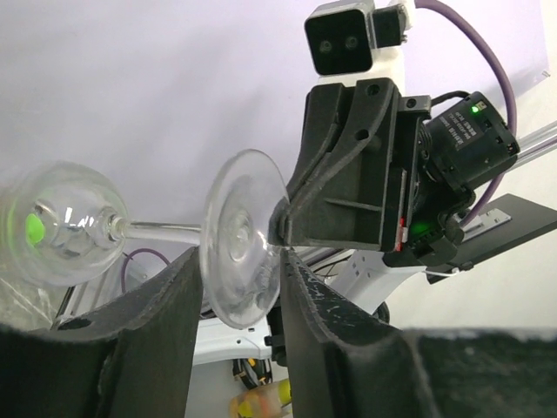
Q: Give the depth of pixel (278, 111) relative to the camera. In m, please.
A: Close to 0.612 meters.
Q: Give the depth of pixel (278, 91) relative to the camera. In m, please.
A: Close to 0.592 meters.
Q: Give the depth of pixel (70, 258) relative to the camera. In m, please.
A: Close to 0.167 meters.
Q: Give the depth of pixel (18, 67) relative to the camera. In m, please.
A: Close to 0.521 meters.
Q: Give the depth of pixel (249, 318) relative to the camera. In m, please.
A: Close to 0.136 meters.
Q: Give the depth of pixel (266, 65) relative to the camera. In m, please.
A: Close to 0.562 meters.
